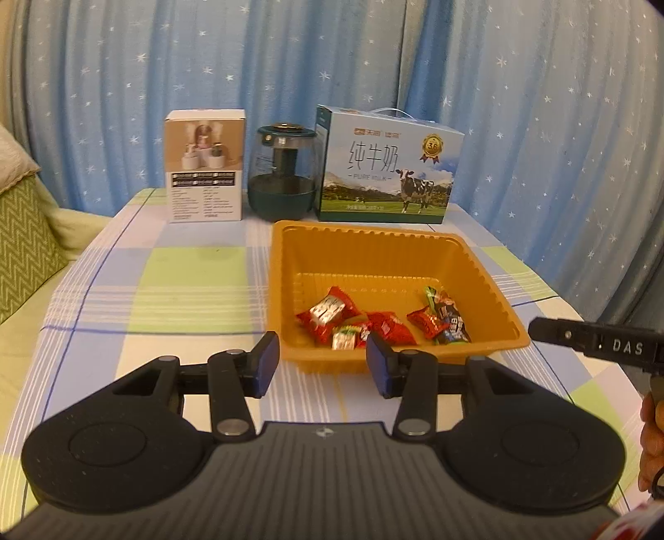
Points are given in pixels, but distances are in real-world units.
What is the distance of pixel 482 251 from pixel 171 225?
22.88 inches

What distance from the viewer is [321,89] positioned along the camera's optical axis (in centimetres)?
73.7

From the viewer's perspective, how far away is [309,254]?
1.337 feet

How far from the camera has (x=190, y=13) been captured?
574 mm

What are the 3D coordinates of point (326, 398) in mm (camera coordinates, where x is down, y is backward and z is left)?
(127, -272, -2)

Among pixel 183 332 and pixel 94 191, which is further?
pixel 94 191

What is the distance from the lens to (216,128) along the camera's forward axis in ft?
1.434

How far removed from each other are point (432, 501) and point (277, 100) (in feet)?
2.718

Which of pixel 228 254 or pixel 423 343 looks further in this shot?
pixel 228 254

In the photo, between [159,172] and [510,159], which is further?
[159,172]

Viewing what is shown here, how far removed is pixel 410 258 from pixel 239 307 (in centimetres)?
24.1

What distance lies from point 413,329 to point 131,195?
97.1 cm

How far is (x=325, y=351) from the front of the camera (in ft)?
0.787

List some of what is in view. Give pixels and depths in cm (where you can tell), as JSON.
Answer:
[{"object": "orange plastic tray", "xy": [376, 249], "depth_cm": 41.8}, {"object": "white product box", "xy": [204, 166], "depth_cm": 46.5}, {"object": "blue milk carton", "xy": [388, 168], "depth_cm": 54.1}, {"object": "dark green glass jar", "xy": [283, 175]}, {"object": "small green-and-red candy", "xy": [347, 335], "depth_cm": 31.1}, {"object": "dark wrapper", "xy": [450, 322], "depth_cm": 34.4}]

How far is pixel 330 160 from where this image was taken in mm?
511

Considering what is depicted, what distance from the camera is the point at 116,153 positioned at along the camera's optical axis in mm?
834

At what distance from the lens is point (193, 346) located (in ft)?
0.974

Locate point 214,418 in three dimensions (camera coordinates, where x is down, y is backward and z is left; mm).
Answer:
(36, -62, 25)
